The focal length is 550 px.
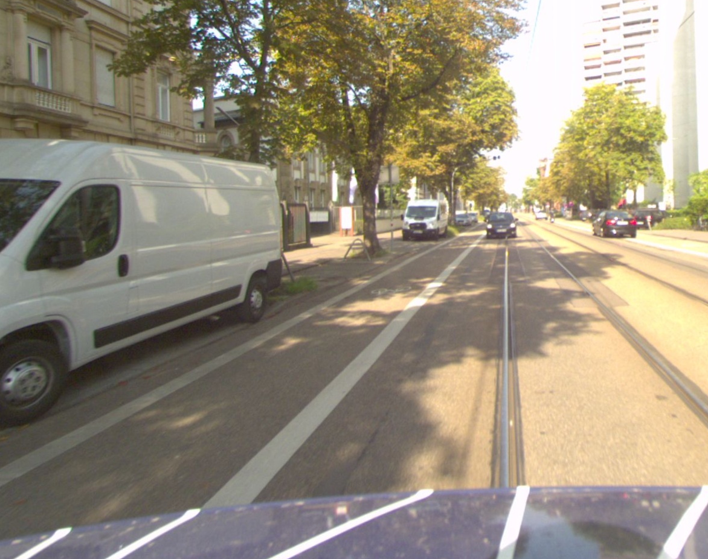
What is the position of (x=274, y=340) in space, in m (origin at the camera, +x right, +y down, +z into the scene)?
(-0.96, 0.83, 8.68)

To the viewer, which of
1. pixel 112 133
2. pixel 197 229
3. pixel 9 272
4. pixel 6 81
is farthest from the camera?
pixel 112 133

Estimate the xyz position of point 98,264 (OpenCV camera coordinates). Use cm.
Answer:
(-228, -20, 633)

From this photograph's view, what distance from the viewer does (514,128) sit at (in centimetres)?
4149

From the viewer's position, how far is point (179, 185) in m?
7.54

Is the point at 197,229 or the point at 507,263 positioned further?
the point at 507,263

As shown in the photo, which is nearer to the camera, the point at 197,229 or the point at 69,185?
the point at 69,185

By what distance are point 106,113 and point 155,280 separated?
1900 centimetres

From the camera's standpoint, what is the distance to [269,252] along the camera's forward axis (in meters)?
9.78

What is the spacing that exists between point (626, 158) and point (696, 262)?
33.3 meters

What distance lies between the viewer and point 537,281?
1181 centimetres

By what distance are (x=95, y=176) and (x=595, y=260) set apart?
13.0 metres

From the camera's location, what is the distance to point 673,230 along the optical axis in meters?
29.3

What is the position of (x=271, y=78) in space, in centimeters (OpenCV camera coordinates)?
(-142, -384, 1109)

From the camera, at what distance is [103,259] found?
6.33 meters

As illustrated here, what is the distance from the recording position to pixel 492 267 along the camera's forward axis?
15.2 metres

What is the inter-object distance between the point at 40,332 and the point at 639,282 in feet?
32.1

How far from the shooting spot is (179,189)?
7518mm

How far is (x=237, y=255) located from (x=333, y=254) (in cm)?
1436

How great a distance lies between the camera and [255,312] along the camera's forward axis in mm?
9349

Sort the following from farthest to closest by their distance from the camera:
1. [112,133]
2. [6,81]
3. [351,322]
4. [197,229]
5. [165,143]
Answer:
[165,143], [112,133], [6,81], [351,322], [197,229]

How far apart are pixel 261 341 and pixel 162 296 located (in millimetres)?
1860
